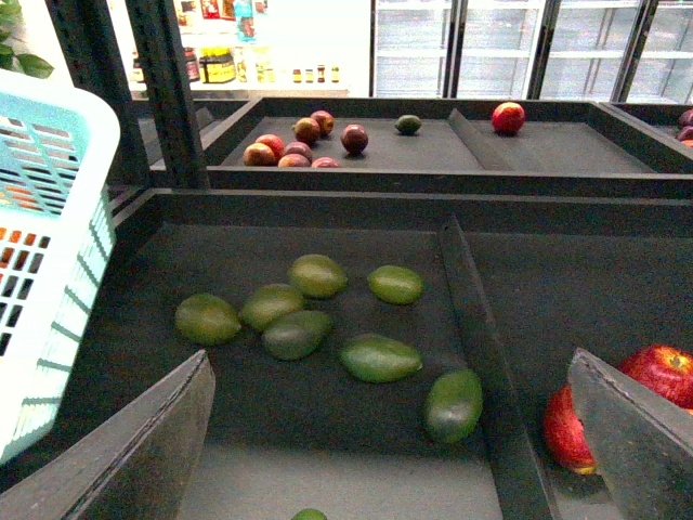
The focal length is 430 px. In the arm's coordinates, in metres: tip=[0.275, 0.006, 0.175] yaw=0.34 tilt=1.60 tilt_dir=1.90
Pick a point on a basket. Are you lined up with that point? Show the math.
Basket: at (59, 130)
Spot straight below the gripper: below the picture
Error right in the picture ≈ -0.242 m
Error up in the picture ≈ 0.282 m
Picture right, in the arm's axes = (cos(yaw), sin(yaw)) = (cos(0.34), sin(0.34)) = (0.943, 0.333)
Picture up, in the arm's axes = (-sin(yaw), cos(yaw)) = (-0.333, 0.943)
Move = error right × picture right + error up × picture up = -0.242 × (0.943, 0.333) + 0.282 × (-0.333, 0.943) = (-0.322, 0.185) m
New position = tip + move = (0.275, 0.006) + (-0.322, 0.185) = (-0.047, 0.191) m
Distance to move = √((-0.322)² + 0.185²) = 0.371 m
Lined up (within 0.02 m)? 0.371 ≥ 0.02, so no
